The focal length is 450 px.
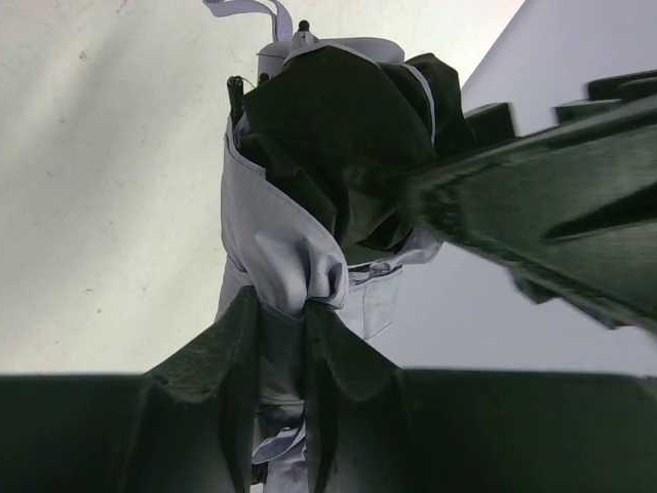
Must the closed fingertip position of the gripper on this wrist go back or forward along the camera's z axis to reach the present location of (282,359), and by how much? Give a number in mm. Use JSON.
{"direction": "back", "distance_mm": 27}

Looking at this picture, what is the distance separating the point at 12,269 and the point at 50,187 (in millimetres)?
68

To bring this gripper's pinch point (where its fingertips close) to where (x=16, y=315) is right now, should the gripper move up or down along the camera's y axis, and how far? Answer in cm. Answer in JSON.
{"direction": "down", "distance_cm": 3.6}

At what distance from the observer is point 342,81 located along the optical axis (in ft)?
0.389

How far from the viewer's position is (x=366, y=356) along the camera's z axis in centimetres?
9.0

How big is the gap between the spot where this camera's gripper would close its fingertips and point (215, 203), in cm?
30.2

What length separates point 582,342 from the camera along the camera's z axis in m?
0.586

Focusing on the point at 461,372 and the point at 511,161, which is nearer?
the point at 461,372

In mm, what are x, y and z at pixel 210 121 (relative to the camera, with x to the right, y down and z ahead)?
(-101, -107, 372)

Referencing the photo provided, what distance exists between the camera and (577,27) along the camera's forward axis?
719mm

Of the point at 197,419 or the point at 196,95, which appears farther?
the point at 196,95

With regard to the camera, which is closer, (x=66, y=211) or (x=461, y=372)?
(x=461, y=372)

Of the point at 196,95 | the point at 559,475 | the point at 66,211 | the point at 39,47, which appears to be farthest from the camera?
the point at 196,95

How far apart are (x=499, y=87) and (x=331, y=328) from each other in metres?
0.736

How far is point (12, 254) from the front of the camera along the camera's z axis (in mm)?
294

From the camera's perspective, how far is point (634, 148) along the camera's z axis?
0.347 ft

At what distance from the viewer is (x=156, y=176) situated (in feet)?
1.173

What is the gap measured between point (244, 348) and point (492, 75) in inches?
30.38

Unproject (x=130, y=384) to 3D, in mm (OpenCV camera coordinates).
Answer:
(-15, 10, 32)

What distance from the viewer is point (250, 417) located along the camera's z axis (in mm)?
97

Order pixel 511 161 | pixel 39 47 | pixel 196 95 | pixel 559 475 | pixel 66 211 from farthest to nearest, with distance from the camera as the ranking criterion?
pixel 196 95
pixel 66 211
pixel 39 47
pixel 511 161
pixel 559 475

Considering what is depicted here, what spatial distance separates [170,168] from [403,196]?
0.299 metres

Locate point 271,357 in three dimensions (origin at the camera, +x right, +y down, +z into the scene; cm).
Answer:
(-1.6, 3.1, 12.2)

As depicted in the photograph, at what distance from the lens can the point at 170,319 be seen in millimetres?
469

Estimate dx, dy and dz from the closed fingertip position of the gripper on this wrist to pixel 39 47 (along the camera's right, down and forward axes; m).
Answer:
(-0.152, -0.134, 0.095)

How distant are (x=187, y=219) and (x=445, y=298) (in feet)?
1.324

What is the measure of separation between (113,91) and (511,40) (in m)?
0.681
